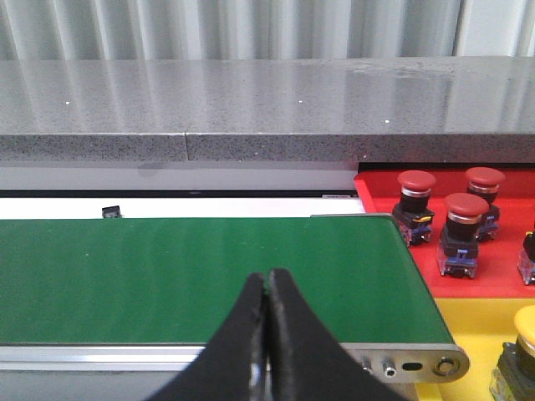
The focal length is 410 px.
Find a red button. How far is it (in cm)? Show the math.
Pixel: (415, 180)
Edge pixels: (398, 180), (435, 180)
Span in the image = 435 − 398 = 37 px
True span ≈ 3.6 cm
Depth = focal length × true span / span in the image = 410 × 3.6 / 37 = 39.9 cm
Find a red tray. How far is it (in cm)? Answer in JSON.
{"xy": [498, 280], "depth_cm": 39.5}
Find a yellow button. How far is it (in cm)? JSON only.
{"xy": [524, 317], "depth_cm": 25.4}
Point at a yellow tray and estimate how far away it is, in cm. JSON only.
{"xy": [480, 322], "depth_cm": 33.7}
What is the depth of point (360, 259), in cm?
32.3
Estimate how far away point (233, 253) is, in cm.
33.4
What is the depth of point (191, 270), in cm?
31.6
